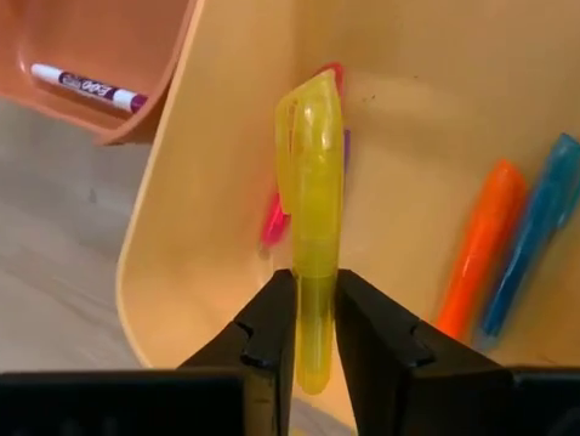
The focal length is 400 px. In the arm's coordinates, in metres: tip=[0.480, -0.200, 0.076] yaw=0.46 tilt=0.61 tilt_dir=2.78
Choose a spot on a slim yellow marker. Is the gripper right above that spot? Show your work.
Slim yellow marker: at (311, 230)
Where the gripper would land: (317, 285)
Gap right in the picture ~ 0.004 m
Gap up in the picture ~ 0.015 m
Picture right, in the arm's axes = (cos(yaw), sin(yaw)) = (cos(0.46), sin(0.46)) = (0.896, 0.444)
Picture up, in the arm's axes = (-sin(yaw), cos(yaw)) = (-0.444, 0.896)
Move = gap right * picture right + gap up * picture up = 0.004 * (0.896, 0.444) + 0.015 * (-0.444, 0.896) = (-0.003, 0.015) m
Target = tip + move = (0.480, -0.200) + (-0.003, 0.015) = (0.477, -0.185) m
Distance to move = sqrt((-0.003)**2 + 0.015**2) = 0.015 m
Lined up (within 0.02 m)? 0.015 < 0.02, so yes
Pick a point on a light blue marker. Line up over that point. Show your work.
Light blue marker: at (538, 230)
Where the gripper would land: (317, 285)
Gap right in the picture ~ 0.062 m
Gap up in the picture ~ 0.017 m
Picture right, in the arm's axes = (cos(yaw), sin(yaw)) = (cos(0.46), sin(0.46)) = (0.896, 0.444)
Picture up, in the arm's axes = (-sin(yaw), cos(yaw)) = (-0.444, 0.896)
Move = gap right * picture right + gap up * picture up = 0.062 * (0.896, 0.444) + 0.017 * (-0.444, 0.896) = (0.048, 0.043) m
Target = tip + move = (0.480, -0.200) + (0.048, 0.043) = (0.528, -0.157) m
Distance to move = sqrt(0.048**2 + 0.043**2) = 0.064 m
Lined up to begin with (within 0.02 m)? 0.064 >= 0.02, so no
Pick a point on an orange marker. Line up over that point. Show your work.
Orange marker: at (477, 252)
Where the gripper would land: (317, 285)
Gap right in the picture ~ 0.041 m
Gap up in the picture ~ 0.009 m
Picture right, in the arm's axes = (cos(yaw), sin(yaw)) = (cos(0.46), sin(0.46)) = (0.896, 0.444)
Picture up, in the arm's axes = (-sin(yaw), cos(yaw)) = (-0.444, 0.896)
Move = gap right * picture right + gap up * picture up = 0.041 * (0.896, 0.444) + 0.009 * (-0.444, 0.896) = (0.033, 0.026) m
Target = tip + move = (0.480, -0.200) + (0.033, 0.026) = (0.513, -0.174) m
Distance to move = sqrt(0.033**2 + 0.026**2) = 0.042 m
Lined up to begin with (within 0.02 m)? 0.042 >= 0.02, so no
